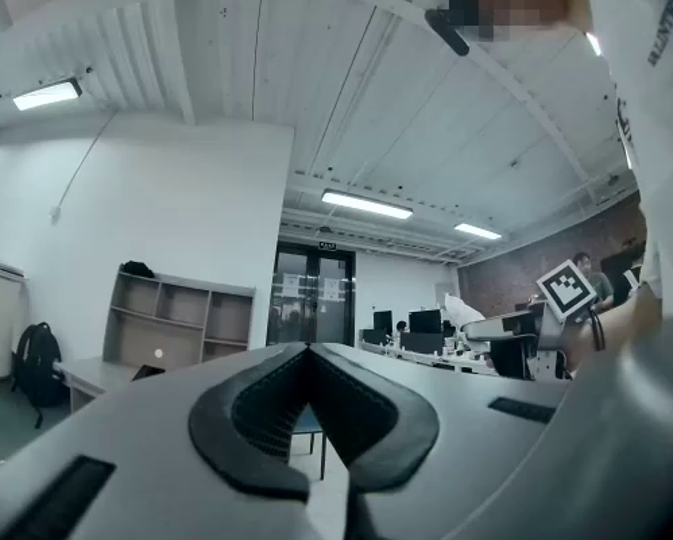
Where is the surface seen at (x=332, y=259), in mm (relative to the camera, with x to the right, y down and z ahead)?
(-93, -238, 4876)

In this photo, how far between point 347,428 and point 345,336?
4735 mm

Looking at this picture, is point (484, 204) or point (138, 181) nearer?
point (138, 181)

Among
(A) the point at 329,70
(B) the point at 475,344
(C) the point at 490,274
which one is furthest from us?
(C) the point at 490,274

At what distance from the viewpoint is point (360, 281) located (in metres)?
4.842

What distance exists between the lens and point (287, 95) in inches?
56.16

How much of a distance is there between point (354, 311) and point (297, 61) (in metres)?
4.404

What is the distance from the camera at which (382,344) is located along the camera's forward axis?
362.5 centimetres

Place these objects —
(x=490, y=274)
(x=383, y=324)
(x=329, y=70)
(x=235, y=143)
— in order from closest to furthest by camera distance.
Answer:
1. (x=329, y=70)
2. (x=235, y=143)
3. (x=383, y=324)
4. (x=490, y=274)

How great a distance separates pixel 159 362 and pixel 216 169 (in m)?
1.535

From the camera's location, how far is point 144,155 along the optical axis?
1.175 metres

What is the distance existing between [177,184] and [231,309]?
1117 millimetres

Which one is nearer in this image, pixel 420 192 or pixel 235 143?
pixel 235 143

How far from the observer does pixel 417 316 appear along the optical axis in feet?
9.803

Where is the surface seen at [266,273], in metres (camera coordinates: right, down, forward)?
(-0.487, 0.031, 1.375)

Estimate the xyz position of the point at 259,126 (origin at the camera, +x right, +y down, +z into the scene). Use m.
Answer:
(-0.756, -1.452, 1.660)

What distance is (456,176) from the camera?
2.523 m

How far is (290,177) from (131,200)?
1.900 metres

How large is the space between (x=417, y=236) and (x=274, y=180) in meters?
3.482

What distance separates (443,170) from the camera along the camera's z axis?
2443mm

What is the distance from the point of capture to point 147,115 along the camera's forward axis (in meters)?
1.229

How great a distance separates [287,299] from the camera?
434.3 cm
